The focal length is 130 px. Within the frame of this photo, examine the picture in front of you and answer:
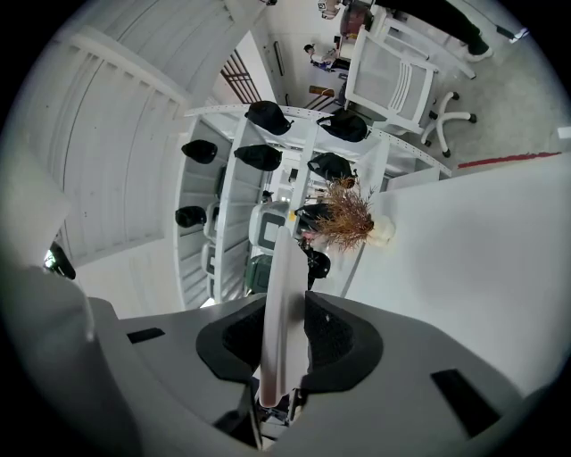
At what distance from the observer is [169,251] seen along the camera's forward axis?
1.544m

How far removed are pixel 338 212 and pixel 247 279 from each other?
0.876 meters

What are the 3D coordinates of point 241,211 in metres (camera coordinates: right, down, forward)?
(-0.393, -0.132, 1.045)

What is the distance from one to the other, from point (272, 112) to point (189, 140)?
634mm

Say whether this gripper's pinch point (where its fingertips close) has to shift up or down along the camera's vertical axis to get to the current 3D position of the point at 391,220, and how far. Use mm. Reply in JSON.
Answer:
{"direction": "up", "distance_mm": 75}

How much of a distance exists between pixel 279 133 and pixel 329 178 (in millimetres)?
379

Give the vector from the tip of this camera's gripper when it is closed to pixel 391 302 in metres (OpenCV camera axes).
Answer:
(0.287, 0.154, 0.188)

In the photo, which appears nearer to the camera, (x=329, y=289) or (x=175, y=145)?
(x=329, y=289)

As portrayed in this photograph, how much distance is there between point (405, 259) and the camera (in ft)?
0.965

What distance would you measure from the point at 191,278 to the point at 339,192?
1.466 meters

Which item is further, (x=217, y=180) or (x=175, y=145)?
(x=175, y=145)

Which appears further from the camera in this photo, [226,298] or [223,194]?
[226,298]

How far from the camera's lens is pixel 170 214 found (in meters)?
1.431

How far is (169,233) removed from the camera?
148.8cm

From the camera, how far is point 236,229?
1047 mm

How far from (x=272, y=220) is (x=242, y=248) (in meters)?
0.626

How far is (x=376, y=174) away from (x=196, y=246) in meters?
1.542

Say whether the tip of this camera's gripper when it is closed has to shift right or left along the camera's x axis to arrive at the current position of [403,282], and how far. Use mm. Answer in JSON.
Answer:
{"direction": "right", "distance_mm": 302}

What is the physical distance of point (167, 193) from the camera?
137.0 centimetres

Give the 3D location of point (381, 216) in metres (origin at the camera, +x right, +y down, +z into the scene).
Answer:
(0.293, -0.036, 0.386)

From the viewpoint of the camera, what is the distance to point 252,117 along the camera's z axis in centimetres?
61.6

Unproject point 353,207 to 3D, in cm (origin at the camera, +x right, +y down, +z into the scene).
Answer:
(18.1, -5.7, 36.3)

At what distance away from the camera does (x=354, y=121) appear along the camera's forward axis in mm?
552

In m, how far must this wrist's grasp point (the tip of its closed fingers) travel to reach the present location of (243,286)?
1.680

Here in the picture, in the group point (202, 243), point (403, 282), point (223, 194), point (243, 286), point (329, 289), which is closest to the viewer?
point (403, 282)

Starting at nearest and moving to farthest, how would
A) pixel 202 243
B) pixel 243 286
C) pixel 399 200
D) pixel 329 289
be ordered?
pixel 399 200, pixel 329 289, pixel 202 243, pixel 243 286

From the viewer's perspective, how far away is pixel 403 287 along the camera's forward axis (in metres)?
0.269
